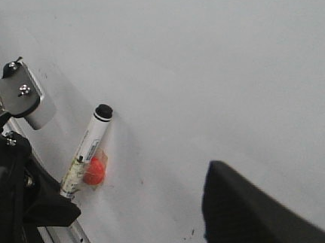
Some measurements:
**is the gripper right of the pen at [90, 139]**
Yes

**how far in front of the tool tip is the pen at [90, 139], along the approach**
~7.5 inches

